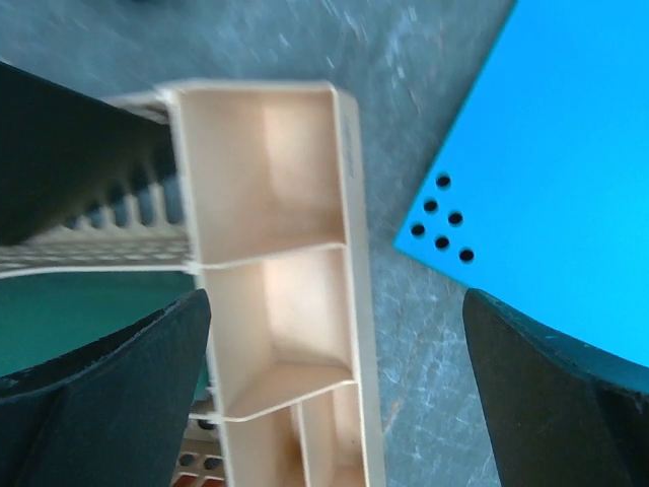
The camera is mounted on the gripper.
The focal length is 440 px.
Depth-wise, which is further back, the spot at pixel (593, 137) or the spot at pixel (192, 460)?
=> Looks like the spot at pixel (192, 460).
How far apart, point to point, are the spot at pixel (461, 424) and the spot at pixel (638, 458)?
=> Somewhere around 0.238 m.
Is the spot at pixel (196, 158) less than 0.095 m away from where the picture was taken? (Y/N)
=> N
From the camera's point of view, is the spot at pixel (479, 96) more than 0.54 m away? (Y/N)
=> N
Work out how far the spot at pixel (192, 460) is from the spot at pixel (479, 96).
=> Somewhere around 0.310 m.
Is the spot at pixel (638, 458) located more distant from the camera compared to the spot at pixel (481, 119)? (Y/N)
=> N
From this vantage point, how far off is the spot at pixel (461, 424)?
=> Looks like 0.278 m.
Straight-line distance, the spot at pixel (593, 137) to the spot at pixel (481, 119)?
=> Best guess: 0.056 m.
